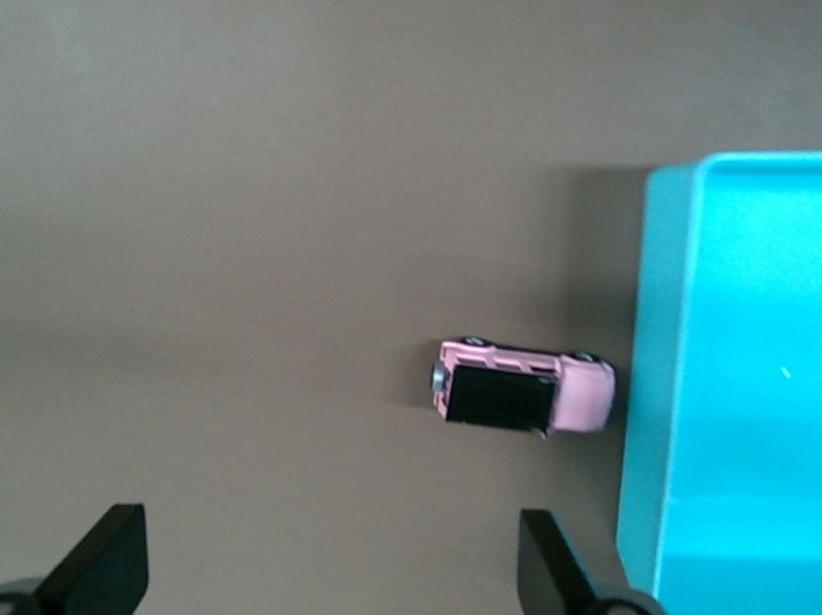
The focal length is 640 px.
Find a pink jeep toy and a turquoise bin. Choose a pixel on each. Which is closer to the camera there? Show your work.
Pink jeep toy: pixel (494, 386), depth ≈ 42.3 cm
Turquoise bin: pixel (760, 492), depth ≈ 47.3 cm
Comparison: 42.3 < 47.3
Closer to the camera: pink jeep toy
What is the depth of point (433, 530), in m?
0.491
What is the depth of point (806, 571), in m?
0.470
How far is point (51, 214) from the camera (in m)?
0.452
